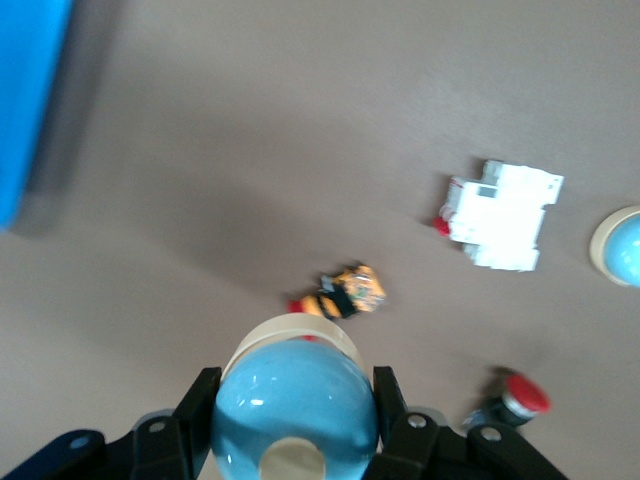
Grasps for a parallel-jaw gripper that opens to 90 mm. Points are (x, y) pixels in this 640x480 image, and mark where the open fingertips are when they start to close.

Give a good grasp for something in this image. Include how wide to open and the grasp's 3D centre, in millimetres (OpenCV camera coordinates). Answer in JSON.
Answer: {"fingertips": [[508, 427], [512, 352]], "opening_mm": 82, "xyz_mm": [172, 136, 350]}

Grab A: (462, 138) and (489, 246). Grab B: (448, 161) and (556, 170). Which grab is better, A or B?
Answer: B

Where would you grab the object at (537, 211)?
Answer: [[453, 252], [525, 156]]

